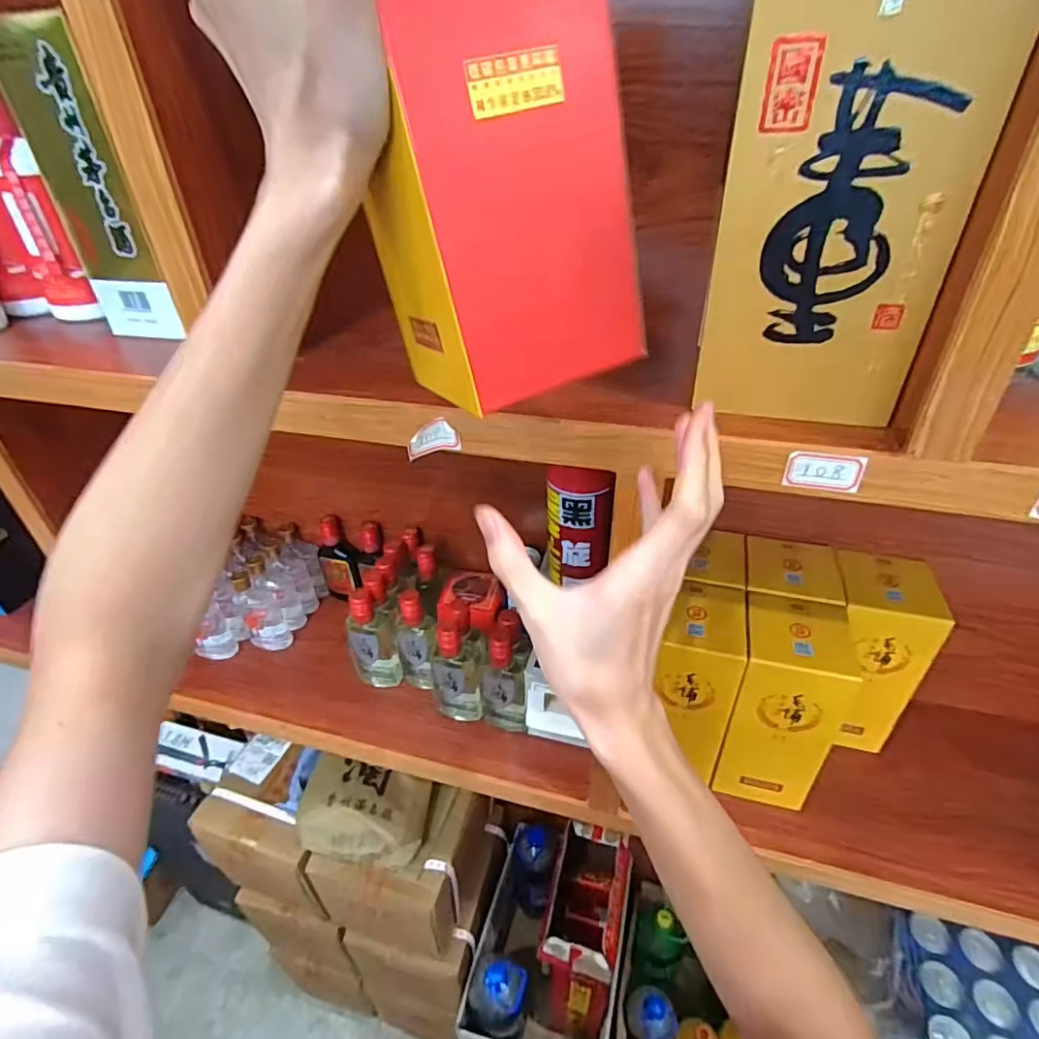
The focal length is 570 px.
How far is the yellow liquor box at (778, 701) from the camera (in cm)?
62.9
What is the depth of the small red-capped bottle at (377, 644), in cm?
77.3
